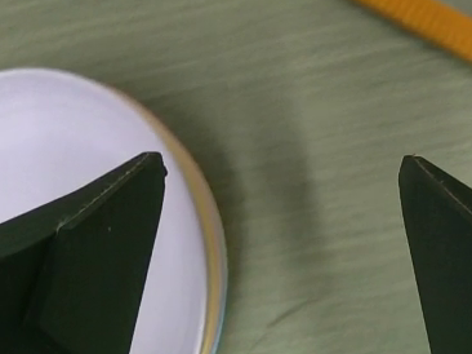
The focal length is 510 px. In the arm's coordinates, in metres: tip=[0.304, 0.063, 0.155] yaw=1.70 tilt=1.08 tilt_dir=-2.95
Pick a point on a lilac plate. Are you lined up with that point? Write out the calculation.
Lilac plate: pixel (12, 141)
Spot straight below the gripper: (309, 190)
Offset right in the image ≈ -0.156 m
Offset up in the image ≈ 0.024 m
Image right, in the arm's axes = (cos(yaw), sin(yaw)) = (cos(1.70), sin(1.70)) = (-0.129, 0.992)
Image up, in the arm's axes = (-sin(yaw), cos(yaw)) = (-0.992, -0.129)
Move = offset right × image right + offset up × image up = -0.156 × (-0.129, 0.992) + 0.024 × (-0.992, -0.129) = (-0.004, -0.158) m
Goal = tip + move = (0.304, 0.063) + (-0.004, -0.158) = (0.300, -0.095) m
Length of the move = √((-0.004)² + (-0.158)²) = 0.158 m
Lined up (within 0.02 m)? 0.158 ≥ 0.02, so no
